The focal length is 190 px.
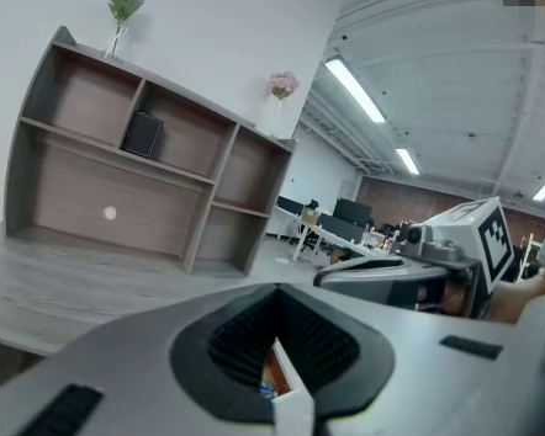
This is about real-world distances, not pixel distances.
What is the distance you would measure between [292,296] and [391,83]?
234.8cm

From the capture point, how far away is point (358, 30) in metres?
0.971

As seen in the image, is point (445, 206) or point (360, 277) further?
point (445, 206)

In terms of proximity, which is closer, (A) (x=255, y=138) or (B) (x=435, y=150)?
(A) (x=255, y=138)

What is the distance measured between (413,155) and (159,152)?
3.998 metres

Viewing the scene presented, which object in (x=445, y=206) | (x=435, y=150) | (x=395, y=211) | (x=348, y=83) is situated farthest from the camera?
(x=395, y=211)

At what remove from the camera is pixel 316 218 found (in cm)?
257.3

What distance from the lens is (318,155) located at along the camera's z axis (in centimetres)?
365.6

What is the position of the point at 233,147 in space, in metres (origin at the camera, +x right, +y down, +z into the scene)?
(-0.126, -0.226, 0.559)

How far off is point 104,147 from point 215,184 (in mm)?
273

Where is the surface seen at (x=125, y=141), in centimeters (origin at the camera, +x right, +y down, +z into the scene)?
(-33.7, -16.6, 33.4)

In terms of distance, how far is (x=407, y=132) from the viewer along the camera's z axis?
88.45 inches

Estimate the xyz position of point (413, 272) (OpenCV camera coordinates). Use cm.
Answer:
(9.6, 4.0, 10.8)

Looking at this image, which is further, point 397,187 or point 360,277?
point 397,187

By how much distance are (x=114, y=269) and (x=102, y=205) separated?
180 mm

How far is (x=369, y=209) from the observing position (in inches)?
80.94

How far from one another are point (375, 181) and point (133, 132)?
16.588 ft

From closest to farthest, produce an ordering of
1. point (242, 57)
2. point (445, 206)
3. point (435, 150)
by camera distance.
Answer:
point (242, 57), point (435, 150), point (445, 206)

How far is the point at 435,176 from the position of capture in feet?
10.566

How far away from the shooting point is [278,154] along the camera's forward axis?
624 millimetres

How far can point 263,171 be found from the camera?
651 mm

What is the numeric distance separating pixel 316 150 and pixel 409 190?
2.435m

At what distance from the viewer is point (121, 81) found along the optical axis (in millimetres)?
311
